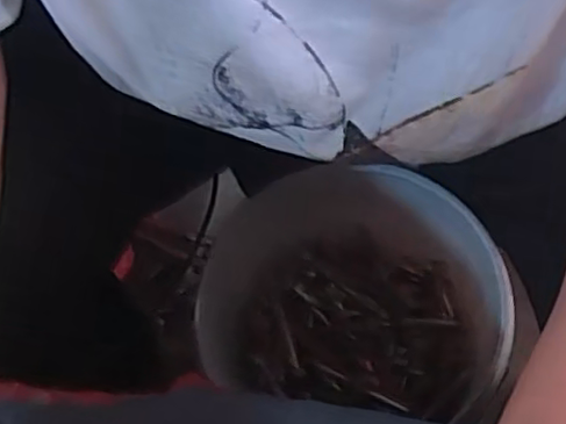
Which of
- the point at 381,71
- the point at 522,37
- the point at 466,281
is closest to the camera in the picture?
the point at 522,37

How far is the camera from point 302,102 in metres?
0.350

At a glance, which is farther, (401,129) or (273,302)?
(273,302)

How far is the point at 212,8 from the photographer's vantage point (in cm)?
30.2

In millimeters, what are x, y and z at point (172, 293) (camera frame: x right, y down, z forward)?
(-130, 99, 891)

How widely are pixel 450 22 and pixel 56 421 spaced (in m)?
0.264

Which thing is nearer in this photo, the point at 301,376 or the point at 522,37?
the point at 522,37

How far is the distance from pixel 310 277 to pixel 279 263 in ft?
0.160

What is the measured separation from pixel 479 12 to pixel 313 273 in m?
0.480

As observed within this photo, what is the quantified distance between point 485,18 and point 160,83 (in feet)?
0.523

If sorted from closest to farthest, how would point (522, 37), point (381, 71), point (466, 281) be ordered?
point (522, 37) → point (381, 71) → point (466, 281)

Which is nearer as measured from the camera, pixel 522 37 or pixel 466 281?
pixel 522 37

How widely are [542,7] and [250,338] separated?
47.9 centimetres

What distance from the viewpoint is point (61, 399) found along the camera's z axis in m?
0.380

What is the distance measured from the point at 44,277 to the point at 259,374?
232mm

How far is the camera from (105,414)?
37.2 centimetres

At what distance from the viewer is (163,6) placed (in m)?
0.316

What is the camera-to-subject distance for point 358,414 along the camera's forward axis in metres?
0.341

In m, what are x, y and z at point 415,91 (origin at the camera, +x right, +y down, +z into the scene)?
(0.062, -0.056, 0.342)

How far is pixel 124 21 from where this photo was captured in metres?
0.337

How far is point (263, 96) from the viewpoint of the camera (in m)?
0.349

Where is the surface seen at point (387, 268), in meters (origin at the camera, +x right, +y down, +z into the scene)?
(0.106, 0.057, 0.726)

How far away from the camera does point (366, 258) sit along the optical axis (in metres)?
0.727
